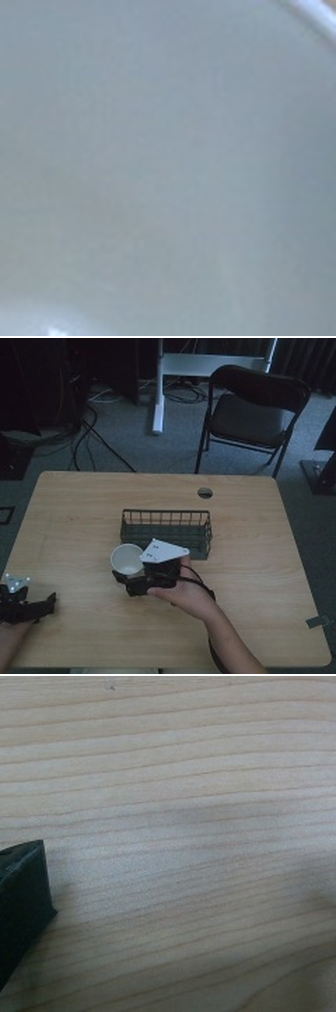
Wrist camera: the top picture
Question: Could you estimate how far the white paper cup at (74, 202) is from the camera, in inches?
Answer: roughly 5.0 inches

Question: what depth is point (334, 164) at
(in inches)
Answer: roughly 3.6 inches

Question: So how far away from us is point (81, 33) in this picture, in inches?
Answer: roughly 4.1 inches

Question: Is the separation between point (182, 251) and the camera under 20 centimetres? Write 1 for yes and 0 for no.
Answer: 1

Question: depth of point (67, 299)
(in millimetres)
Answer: roughly 141 millimetres

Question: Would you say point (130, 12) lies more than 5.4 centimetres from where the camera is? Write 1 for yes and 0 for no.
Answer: 1

